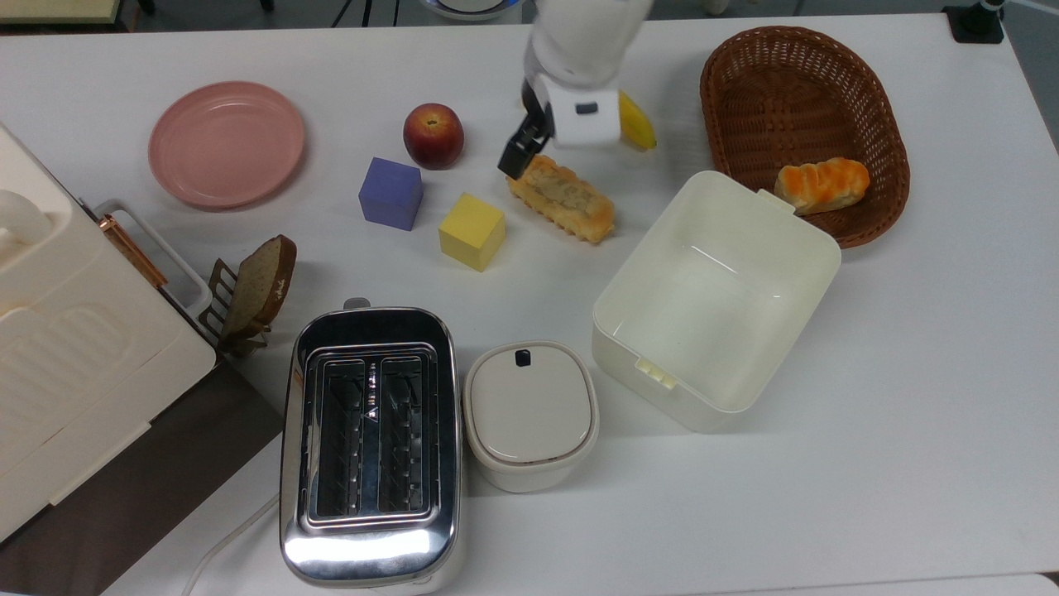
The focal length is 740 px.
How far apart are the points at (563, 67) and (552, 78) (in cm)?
2.2
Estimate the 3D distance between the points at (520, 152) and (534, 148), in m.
0.042
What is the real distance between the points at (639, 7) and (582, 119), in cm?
12.5
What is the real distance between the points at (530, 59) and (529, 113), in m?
0.083
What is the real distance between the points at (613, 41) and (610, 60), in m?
0.042
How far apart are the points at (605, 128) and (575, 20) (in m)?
0.121
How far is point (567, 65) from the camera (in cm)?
65.1
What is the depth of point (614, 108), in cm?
68.7
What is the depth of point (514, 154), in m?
0.783
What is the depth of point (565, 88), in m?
0.674
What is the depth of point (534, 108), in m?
0.750
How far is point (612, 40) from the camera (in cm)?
60.8
